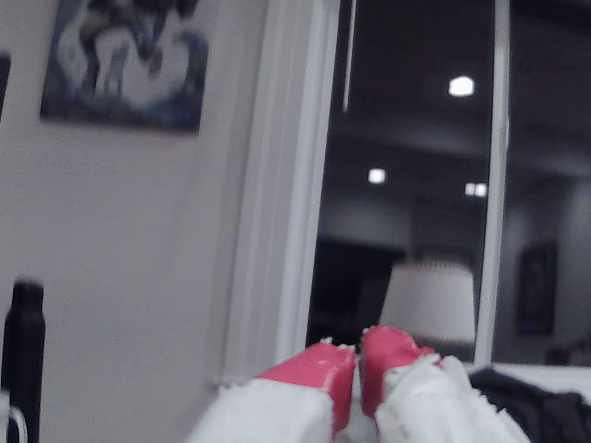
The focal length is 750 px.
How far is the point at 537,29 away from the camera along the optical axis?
227.8cm

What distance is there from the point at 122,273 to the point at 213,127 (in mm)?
490

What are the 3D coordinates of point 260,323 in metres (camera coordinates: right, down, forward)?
(-0.096, 0.281, 2.043)

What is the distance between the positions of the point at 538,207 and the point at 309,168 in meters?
0.741

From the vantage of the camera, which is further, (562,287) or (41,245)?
(562,287)

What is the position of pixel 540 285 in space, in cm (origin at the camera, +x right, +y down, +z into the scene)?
(76.1, 20.1, 220.8)

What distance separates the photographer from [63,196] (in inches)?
81.11

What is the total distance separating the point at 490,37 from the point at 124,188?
4.019 ft

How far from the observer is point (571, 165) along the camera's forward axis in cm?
224.7

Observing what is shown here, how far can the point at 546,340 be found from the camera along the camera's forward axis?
2.191 m

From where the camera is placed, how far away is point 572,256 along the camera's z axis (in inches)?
87.47

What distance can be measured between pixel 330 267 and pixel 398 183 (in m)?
0.321

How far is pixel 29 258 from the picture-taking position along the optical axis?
80.30 inches

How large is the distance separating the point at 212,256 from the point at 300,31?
2.287 ft

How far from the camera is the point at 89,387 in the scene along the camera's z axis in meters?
2.016

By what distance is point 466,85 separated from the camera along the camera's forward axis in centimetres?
223.6

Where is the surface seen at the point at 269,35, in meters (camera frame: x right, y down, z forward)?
(-0.075, -0.539, 2.109)

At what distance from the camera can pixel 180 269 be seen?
206.5 centimetres

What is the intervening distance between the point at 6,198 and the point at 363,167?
106.1 centimetres
